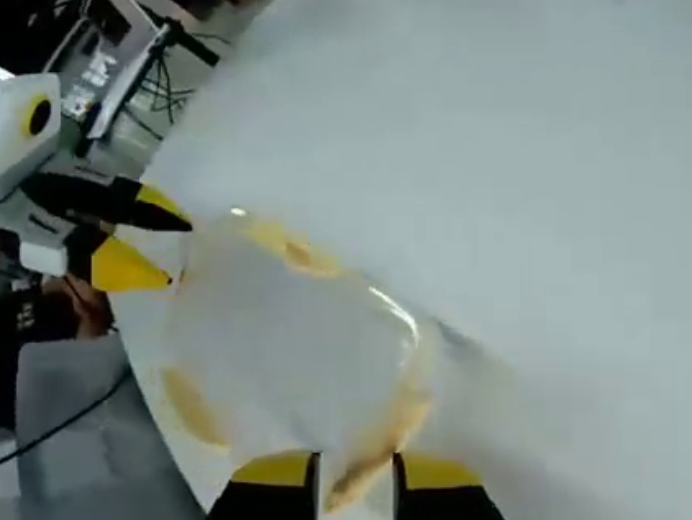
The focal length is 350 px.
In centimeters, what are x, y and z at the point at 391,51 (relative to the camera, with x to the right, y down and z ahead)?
(4.5, -21.5, 30.7)

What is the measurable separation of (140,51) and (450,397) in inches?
34.87

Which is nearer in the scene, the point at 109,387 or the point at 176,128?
the point at 109,387

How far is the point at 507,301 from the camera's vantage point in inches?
6.73

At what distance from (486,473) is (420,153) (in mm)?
209

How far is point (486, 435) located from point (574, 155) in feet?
0.567

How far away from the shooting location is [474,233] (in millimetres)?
195

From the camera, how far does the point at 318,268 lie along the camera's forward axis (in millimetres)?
250

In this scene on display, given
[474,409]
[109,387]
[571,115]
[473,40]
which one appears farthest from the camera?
[109,387]

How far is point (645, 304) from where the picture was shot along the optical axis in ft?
0.415

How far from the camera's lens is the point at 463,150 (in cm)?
22.0

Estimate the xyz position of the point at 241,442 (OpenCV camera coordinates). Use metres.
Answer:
(-0.082, 0.139, 0.233)

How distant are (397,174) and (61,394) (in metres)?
0.442

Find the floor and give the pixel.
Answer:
(9, 443)

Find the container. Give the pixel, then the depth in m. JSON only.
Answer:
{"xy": [287, 337], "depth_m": 0.244}

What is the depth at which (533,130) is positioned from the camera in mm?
195

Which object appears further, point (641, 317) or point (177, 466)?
point (177, 466)

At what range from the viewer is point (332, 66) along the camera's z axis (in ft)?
1.158

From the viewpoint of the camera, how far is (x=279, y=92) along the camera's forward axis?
1.293 feet
